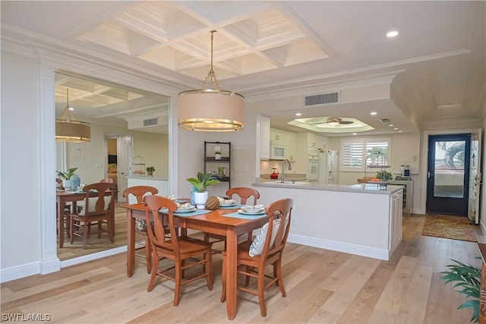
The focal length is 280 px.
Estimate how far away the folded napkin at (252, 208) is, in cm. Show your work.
Endpoints: (240, 209), (264, 207)
Real size ≈ 24.1 cm
Apparent size = √((264 - 240)² + (209 - 207)²) = 24 px
Depth = focal length · real size / apparent size = 280 · 24.1 / 24 = 281.2 cm
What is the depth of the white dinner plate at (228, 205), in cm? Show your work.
Endpoints: (219, 205), (236, 205)
Real size ≈ 19.6 cm
Apparent size = 236 - 219 = 17 px
Depth = focal length · real size / apparent size = 280 · 19.6 / 17 = 322.8 cm
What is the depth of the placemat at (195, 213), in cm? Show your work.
Endpoints: (173, 214), (211, 210)
Real size ≈ 37.2 cm
Apparent size = √((211 - 173)² + (214 - 210)²) = 38 px
Depth = focal length · real size / apparent size = 280 · 37.2 / 38 = 274.1 cm
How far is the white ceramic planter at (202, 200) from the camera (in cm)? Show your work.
Endpoints: (201, 191), (201, 209)
Real size ≈ 18.6 cm
Apparent size = 209 - 191 = 18 px
Depth = focal length · real size / apparent size = 280 · 18.6 / 18 = 289.3 cm
